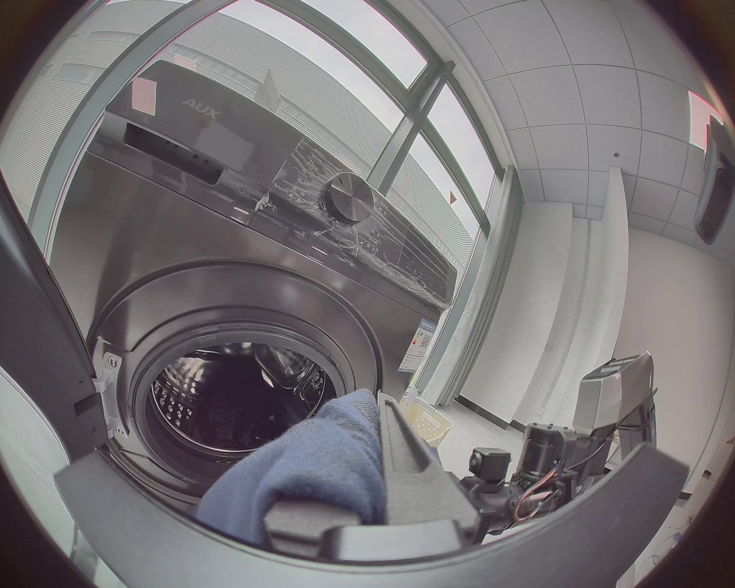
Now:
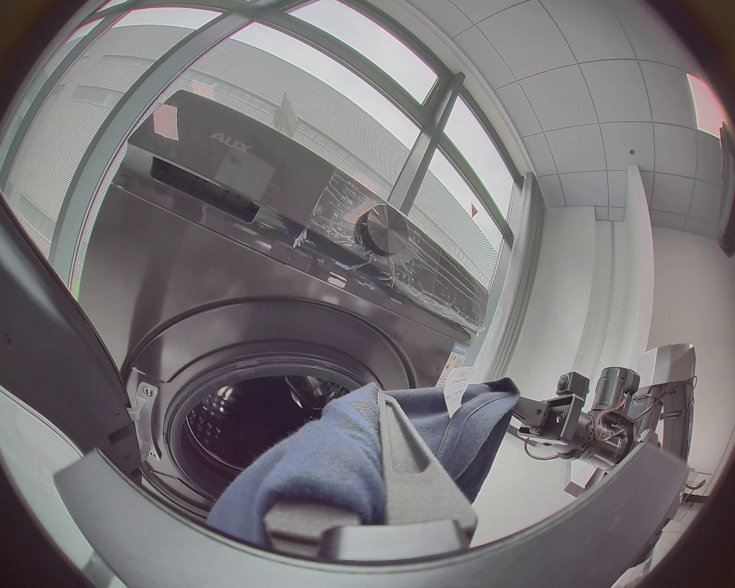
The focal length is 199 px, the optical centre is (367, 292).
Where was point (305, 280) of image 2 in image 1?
[269, 245]
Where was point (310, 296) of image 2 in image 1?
[273, 261]
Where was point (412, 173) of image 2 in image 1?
[392, 156]
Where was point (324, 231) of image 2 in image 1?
[286, 195]
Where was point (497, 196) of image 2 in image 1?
[476, 185]
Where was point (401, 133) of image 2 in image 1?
[384, 116]
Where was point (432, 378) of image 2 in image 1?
[398, 355]
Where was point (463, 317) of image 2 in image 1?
[430, 292]
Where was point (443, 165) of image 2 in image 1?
[424, 150]
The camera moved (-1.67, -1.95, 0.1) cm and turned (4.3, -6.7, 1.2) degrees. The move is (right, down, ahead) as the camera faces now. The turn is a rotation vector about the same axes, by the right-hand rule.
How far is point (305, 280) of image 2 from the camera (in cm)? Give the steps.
Same point in image 1: (269, 245)
Lens distortion: too large to triangulate
Depth ≈ 19.6 cm
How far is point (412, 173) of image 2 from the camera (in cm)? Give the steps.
Same point in image 1: (392, 156)
Lens distortion: too large to triangulate
Depth ≈ 104.4 cm
